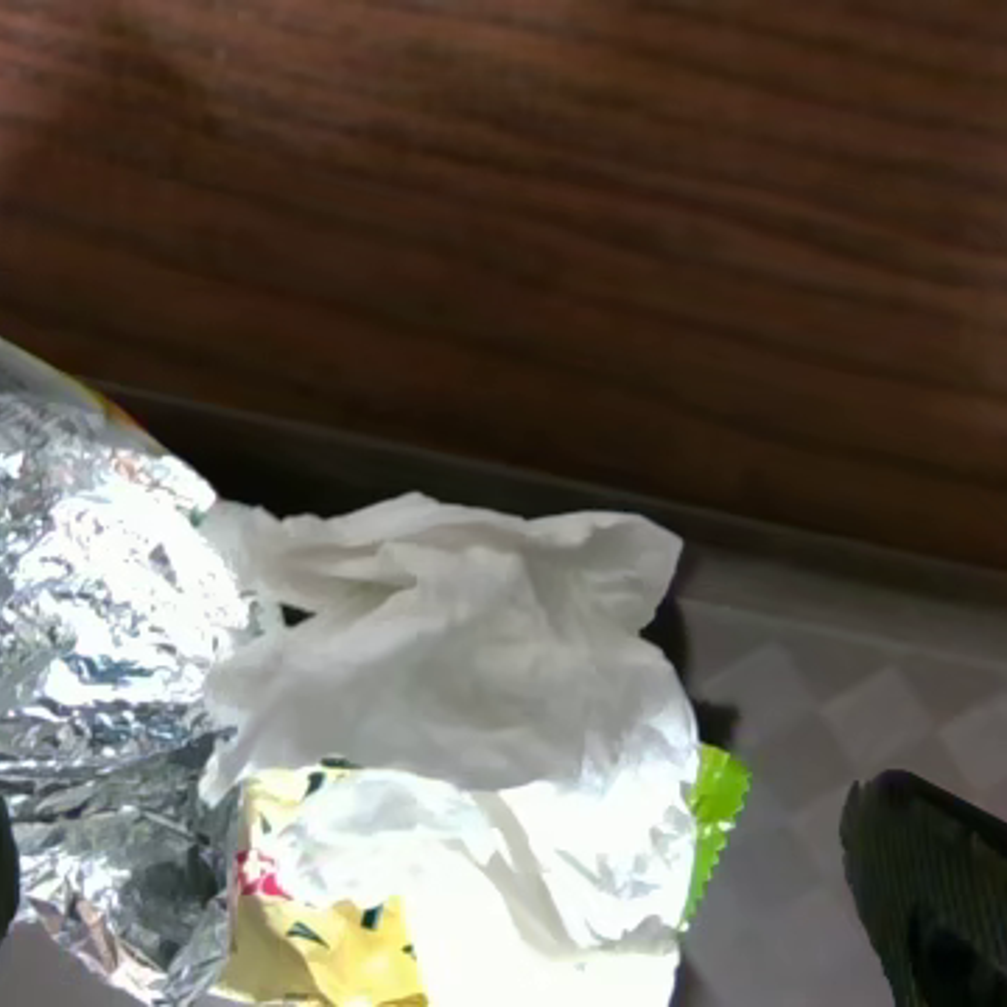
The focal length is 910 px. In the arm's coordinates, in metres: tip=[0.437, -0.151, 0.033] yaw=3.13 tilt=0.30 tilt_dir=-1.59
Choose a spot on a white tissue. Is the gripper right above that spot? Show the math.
White tissue: pixel (468, 672)
Spot straight below the gripper: (416, 788)
Gap right in the picture ≈ 0.005 m
Gap up in the picture ≈ 0.015 m
Picture right, in the arm's axes = (cos(yaw), sin(yaw)) = (cos(3.13), sin(3.13)) = (-1.000, 0.012)
Picture up, in the arm's axes = (-sin(yaw), cos(yaw)) = (-0.012, -1.000)
Move = gap right · picture right + gap up · picture up = 0.005 · (-1.000, 0.012) + 0.015 · (-0.012, -1.000) = (-0.005, -0.015) m
Goal = tip + move = (0.437, -0.151) + (-0.005, -0.015) = (0.432, -0.166) m
Distance to move = √((-0.005)² + (-0.015)²) = 0.016 m
Lined up (within 0.02 m)? 0.016 < 0.02, so yes
